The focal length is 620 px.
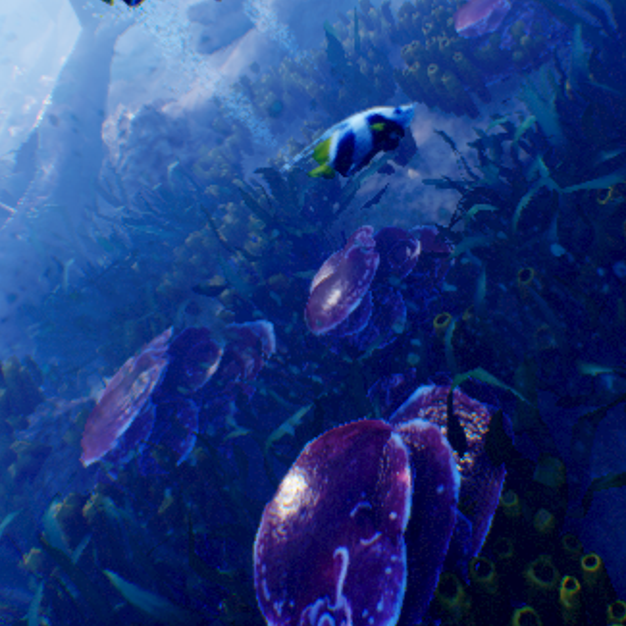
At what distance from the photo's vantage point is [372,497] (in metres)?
3.13

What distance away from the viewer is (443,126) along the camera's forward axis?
6503 mm

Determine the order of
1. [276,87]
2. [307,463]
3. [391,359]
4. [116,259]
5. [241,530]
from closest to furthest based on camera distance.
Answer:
[307,463] → [241,530] → [391,359] → [116,259] → [276,87]

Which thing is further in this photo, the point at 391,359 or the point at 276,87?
the point at 276,87

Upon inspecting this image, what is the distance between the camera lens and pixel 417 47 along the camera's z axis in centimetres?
621

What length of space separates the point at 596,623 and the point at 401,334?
2175 millimetres

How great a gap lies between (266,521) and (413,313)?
6.98 feet

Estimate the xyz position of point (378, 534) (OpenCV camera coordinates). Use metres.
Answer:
(0.31, 0.96, 2.99)

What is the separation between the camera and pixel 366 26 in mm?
8522

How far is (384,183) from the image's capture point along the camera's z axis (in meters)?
6.36

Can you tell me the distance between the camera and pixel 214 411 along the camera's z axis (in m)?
5.27

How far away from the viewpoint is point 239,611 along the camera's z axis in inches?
141

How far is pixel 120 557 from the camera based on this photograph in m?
4.29

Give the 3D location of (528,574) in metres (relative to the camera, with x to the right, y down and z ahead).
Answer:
(1.03, 1.20, 3.12)

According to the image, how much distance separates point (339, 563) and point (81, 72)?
40.3 ft

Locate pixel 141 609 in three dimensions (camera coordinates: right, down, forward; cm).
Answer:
(-82, 141, 344)

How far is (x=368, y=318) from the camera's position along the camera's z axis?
4.92 metres

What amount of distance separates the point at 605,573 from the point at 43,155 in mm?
11105

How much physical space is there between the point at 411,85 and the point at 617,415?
14.1 ft

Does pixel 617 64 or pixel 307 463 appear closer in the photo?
pixel 307 463

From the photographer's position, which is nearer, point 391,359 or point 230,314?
point 391,359

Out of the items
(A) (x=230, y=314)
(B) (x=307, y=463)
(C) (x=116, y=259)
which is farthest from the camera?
(C) (x=116, y=259)

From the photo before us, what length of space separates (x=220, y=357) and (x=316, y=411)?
152cm
